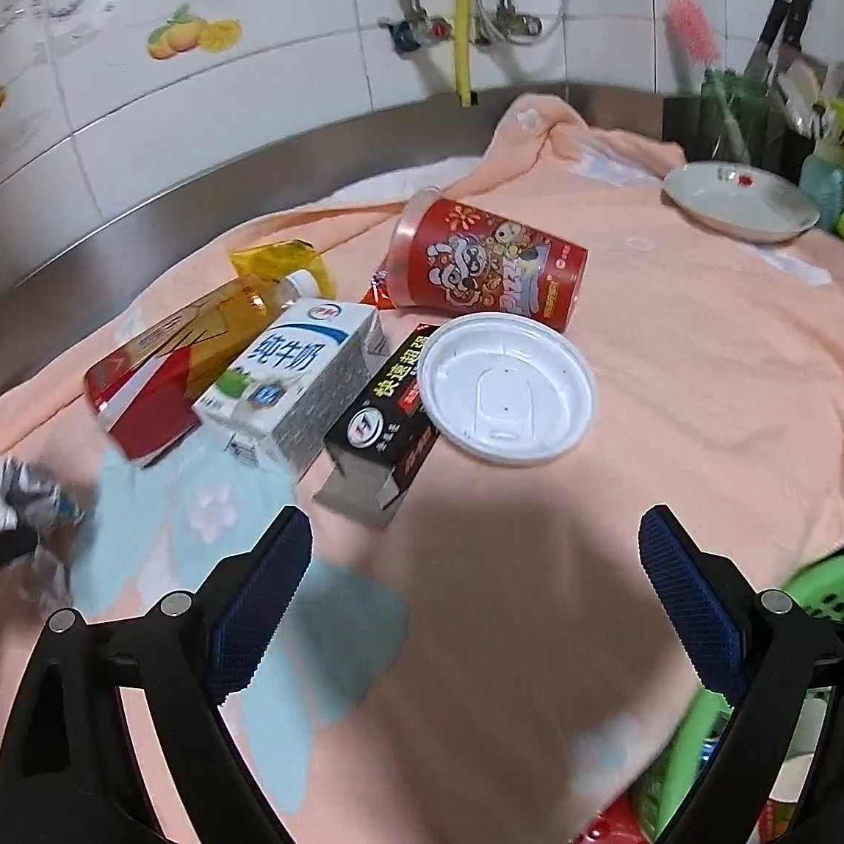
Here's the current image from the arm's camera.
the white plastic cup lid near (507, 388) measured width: 3.6 inches
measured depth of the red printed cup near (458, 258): 10.5 inches
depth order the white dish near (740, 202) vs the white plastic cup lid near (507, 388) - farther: the white dish
